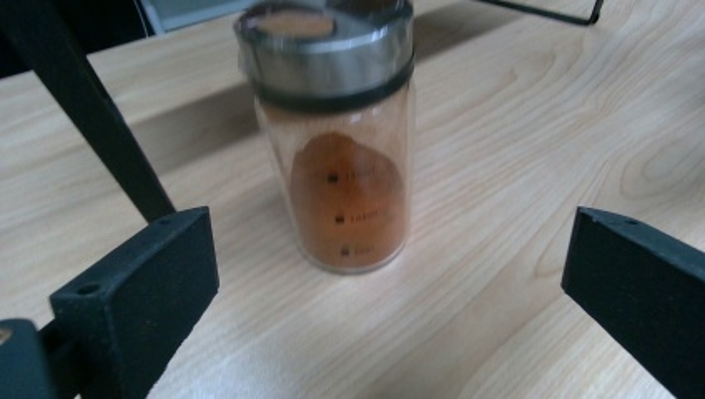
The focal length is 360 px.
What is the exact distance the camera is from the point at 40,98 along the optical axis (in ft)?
0.748

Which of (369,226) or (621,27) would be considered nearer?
(369,226)

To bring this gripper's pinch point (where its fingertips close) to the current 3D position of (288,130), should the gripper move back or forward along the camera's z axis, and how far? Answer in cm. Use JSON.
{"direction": "back", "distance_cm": 2.7}

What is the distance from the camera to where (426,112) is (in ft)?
0.653

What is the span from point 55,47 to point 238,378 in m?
0.097

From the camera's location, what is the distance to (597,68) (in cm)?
22.5

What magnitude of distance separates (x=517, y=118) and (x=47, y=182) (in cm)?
23.7

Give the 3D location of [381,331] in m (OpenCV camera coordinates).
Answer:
(0.009, 0.041, 0.113)

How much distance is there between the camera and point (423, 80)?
0.224m

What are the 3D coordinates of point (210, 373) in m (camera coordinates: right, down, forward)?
(-0.042, 0.051, 0.105)

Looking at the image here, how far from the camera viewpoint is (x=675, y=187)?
0.152 metres

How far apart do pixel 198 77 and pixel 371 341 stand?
0.705 feet

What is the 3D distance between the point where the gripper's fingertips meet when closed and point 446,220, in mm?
41

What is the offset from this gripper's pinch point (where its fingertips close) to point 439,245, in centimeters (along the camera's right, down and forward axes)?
(2.3, 0.9, 2.2)

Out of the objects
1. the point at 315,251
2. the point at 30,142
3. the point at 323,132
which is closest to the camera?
the point at 323,132

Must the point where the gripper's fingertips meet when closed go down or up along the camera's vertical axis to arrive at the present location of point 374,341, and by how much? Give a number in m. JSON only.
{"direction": "down", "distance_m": 0.036}

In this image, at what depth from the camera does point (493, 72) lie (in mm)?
228

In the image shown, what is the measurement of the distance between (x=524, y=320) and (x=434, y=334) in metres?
0.029

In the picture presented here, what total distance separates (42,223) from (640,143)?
274 millimetres

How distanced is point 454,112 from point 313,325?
0.139 m

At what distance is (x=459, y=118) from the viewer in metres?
0.193

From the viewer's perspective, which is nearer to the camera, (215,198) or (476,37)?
(215,198)

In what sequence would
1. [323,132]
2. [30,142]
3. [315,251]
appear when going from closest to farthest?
[323,132] < [315,251] < [30,142]

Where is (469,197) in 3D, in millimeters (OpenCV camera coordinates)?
(49, -1, 152)

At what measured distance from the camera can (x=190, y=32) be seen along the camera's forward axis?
304mm

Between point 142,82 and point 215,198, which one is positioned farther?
point 142,82

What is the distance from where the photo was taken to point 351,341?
4.37 inches
